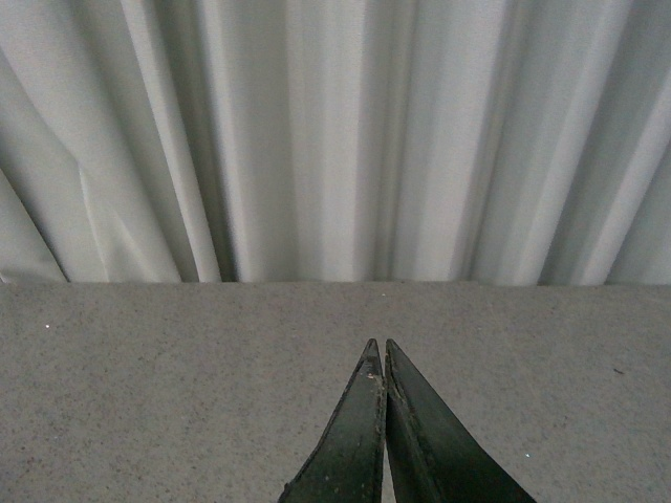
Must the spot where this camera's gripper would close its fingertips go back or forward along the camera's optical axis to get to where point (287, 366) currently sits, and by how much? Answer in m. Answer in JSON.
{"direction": "forward", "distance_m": 0.344}

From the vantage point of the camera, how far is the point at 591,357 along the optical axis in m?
0.455

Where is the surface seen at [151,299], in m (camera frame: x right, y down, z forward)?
(-0.239, 0.055, 0.538)

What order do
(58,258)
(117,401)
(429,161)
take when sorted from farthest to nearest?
(58,258) > (429,161) > (117,401)

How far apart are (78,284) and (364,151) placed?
42.4 centimetres

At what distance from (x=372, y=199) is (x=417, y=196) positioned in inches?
2.39

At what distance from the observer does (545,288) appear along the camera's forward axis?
0.564 meters

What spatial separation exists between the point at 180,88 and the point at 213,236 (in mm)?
193

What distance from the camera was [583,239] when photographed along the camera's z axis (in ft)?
1.882

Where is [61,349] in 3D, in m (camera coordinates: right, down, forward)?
(-0.308, 0.104, 0.464)

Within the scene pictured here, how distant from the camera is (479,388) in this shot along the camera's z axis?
42.0cm

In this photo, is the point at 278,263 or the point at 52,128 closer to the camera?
the point at 52,128

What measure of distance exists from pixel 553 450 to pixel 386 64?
0.412 meters

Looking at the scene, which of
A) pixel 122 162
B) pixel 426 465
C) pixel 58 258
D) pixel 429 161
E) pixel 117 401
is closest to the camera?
pixel 426 465

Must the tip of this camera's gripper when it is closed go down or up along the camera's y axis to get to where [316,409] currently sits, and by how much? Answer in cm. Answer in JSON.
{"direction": "down", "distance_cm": 12.3}

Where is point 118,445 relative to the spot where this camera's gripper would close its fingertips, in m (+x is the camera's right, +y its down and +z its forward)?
(-0.199, 0.145, 0.265)

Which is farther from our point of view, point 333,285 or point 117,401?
point 333,285

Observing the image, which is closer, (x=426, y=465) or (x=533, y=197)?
(x=426, y=465)

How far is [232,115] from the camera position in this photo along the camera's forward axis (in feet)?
1.489

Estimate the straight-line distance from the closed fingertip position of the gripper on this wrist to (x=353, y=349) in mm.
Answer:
374

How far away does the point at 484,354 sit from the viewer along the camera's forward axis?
18.05 inches

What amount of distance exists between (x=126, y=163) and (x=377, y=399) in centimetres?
47.3

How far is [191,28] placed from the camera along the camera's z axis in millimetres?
431

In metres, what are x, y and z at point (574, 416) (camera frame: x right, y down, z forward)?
(0.225, 0.152, 0.392)

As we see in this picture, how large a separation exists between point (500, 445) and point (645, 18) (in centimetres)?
45.4

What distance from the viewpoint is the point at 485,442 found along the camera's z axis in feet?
1.209

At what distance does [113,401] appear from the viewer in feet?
1.326
